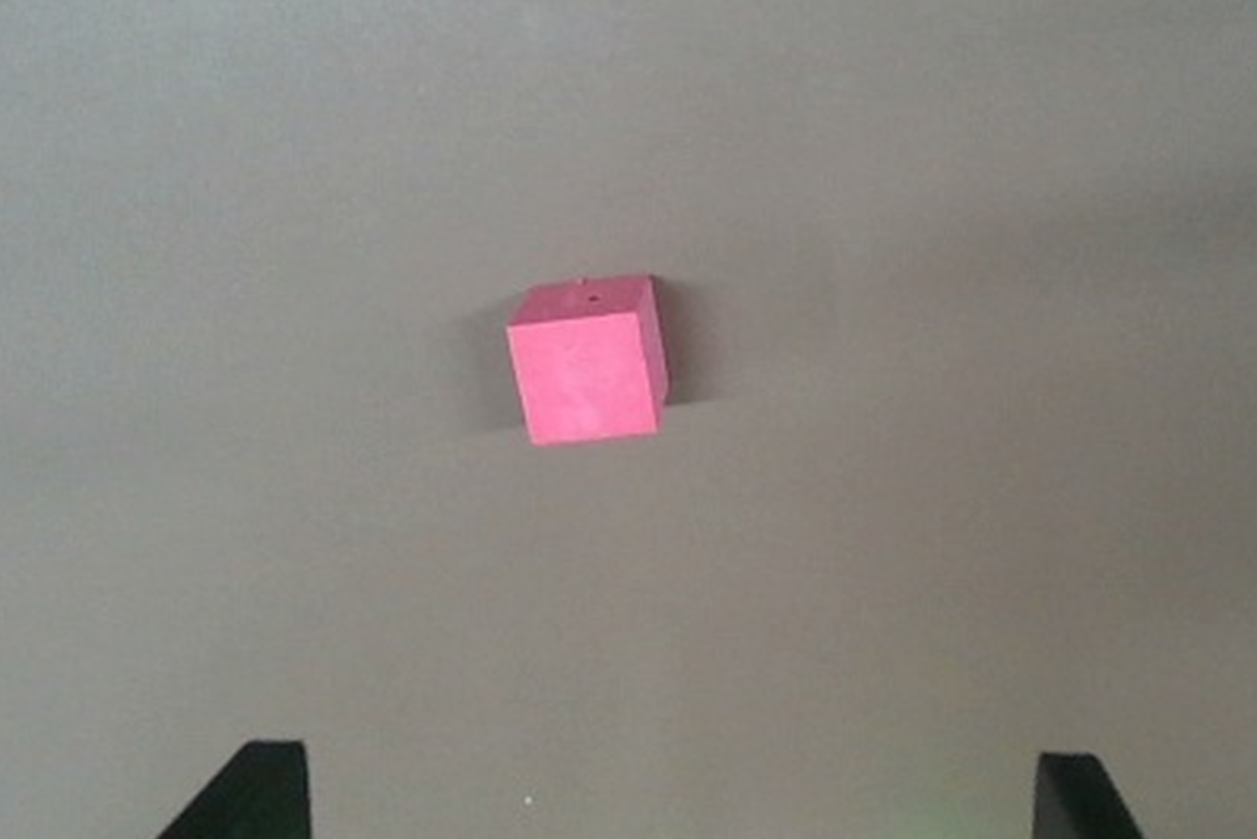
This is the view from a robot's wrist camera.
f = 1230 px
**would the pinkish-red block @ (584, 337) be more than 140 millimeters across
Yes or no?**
no

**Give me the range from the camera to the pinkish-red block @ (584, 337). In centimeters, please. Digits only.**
55.0

